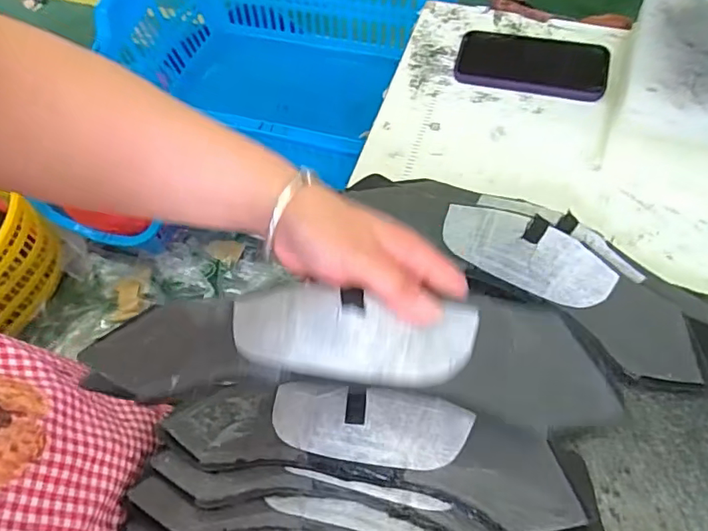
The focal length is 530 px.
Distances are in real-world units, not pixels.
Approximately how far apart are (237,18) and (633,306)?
2.919 feet

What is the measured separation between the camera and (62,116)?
0.30 meters

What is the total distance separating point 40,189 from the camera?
0.31 m

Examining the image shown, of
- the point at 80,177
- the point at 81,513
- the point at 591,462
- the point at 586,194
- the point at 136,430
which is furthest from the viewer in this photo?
the point at 586,194

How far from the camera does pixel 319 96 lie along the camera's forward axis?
1019 millimetres

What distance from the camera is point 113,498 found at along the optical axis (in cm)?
38.5

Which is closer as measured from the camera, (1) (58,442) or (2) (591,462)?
(1) (58,442)

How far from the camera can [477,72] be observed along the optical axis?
1.903 feet

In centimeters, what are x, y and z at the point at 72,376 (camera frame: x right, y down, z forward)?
(-21.5, 8.5, 40.7)

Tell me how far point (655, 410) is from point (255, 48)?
90.0 centimetres

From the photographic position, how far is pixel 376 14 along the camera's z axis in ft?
2.98

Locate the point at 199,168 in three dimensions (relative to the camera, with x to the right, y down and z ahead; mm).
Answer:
(-91, -58, 315)

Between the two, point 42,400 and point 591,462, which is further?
point 591,462

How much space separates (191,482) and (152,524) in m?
0.04

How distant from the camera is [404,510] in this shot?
0.35 m

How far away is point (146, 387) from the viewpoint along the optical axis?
1.057 ft

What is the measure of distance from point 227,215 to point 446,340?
0.507 ft

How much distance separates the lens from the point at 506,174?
52.8cm

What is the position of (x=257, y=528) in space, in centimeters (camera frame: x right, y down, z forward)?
(-6.6, 18.1, 36.6)

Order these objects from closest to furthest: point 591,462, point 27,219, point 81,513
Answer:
point 81,513
point 591,462
point 27,219

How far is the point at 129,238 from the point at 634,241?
3.388ft

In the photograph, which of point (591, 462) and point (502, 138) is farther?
point (502, 138)

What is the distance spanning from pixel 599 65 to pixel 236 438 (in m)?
0.51
